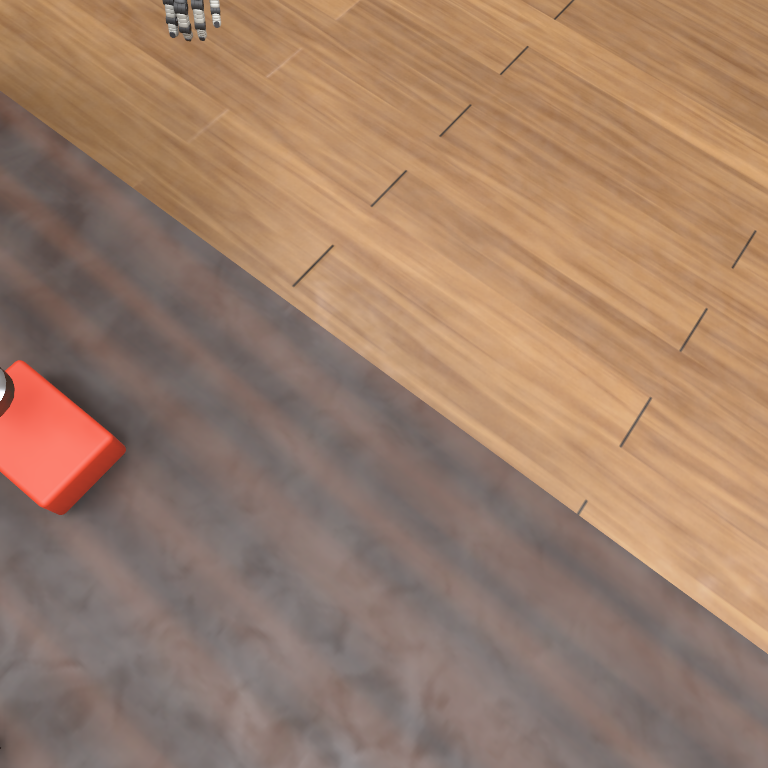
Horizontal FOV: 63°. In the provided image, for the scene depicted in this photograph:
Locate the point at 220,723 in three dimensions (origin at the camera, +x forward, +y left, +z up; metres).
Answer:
(0.379, 0.099, -0.206)

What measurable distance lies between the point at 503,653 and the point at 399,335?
38.29 inches

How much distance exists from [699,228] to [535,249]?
422 mm

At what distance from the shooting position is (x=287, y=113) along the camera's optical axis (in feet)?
5.05

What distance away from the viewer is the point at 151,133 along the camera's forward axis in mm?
1483

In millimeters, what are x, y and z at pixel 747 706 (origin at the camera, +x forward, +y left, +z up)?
(407, -237, -210)

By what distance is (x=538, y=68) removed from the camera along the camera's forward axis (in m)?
1.67

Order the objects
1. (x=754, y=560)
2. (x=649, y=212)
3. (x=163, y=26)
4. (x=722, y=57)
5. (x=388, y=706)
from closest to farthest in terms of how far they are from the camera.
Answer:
(x=388, y=706) → (x=754, y=560) → (x=649, y=212) → (x=163, y=26) → (x=722, y=57)

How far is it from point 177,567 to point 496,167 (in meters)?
1.36

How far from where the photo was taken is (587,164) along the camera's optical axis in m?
1.56

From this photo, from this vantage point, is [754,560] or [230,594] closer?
[230,594]

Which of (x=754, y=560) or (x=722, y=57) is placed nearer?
(x=754, y=560)

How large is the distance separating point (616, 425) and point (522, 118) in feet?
2.73

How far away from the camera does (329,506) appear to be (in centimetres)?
43.3

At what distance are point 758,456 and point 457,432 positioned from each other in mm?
1116

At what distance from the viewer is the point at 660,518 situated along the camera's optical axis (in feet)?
4.05

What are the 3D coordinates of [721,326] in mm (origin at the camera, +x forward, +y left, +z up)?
(1412, -764, 130)

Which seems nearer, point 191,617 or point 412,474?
point 191,617

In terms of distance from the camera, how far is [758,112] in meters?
1.67

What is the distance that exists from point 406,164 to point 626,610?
4.233 ft

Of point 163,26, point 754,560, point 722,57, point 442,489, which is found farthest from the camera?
point 722,57

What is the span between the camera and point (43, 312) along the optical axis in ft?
1.54

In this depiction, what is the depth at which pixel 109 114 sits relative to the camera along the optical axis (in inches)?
58.83
